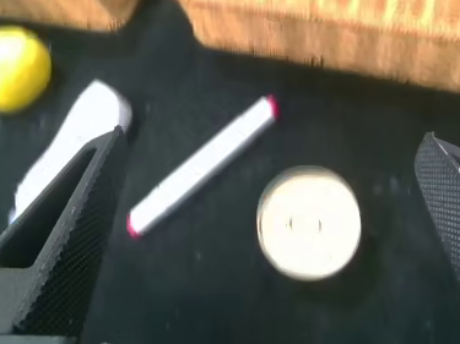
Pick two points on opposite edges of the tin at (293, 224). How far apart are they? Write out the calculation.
Physical span ≈ 6.7 cm
Endpoints: (256, 224), (361, 224)
Span in the image = 361 - 256 = 105 px
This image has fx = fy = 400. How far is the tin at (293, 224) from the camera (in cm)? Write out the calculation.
Distance from the camera = focal length * physical span / span in the image = 400 * 6.7 / 105 = 25.5 cm
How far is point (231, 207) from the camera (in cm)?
31.3
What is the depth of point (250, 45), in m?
0.343
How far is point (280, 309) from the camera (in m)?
0.278
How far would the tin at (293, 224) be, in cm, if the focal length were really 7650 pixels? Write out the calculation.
Distance from the camera = focal length * physical span / span in the image = 7650 * 6.7 / 105 = 488.1 cm
